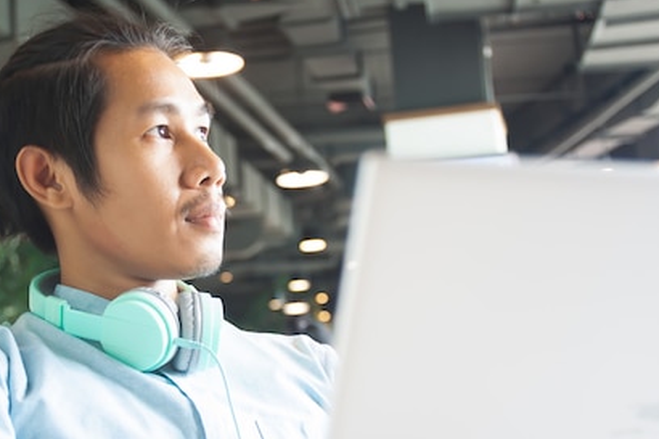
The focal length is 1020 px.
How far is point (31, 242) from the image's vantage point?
1.66 m

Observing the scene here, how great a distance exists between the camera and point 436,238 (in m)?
0.62

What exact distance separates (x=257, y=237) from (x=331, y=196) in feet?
4.34

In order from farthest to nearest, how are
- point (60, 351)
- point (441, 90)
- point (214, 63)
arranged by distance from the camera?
1. point (441, 90)
2. point (214, 63)
3. point (60, 351)

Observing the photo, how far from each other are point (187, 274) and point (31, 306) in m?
0.23

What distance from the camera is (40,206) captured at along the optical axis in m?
1.55

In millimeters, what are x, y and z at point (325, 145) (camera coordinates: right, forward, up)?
(-49, 12611, 904)

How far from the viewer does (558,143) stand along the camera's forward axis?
11.5 metres

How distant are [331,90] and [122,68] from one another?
8.32 meters

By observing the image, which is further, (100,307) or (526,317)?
(100,307)

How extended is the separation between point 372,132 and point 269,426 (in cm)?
1090

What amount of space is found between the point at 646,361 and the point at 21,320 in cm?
94

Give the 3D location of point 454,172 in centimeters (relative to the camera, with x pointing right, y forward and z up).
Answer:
(8, 62, 3)

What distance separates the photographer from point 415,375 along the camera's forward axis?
614 millimetres

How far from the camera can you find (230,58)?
5497mm

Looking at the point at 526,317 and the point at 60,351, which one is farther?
the point at 60,351

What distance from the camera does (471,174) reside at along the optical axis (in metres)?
0.63

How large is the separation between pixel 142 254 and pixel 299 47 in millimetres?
6734

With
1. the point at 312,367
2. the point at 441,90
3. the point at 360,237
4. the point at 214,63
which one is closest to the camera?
the point at 360,237

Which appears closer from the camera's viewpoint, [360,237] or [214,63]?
[360,237]

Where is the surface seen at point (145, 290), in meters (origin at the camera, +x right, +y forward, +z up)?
(-0.24, 1.33, -0.09)

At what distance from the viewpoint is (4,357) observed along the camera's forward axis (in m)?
1.22

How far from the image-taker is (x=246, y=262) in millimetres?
18652
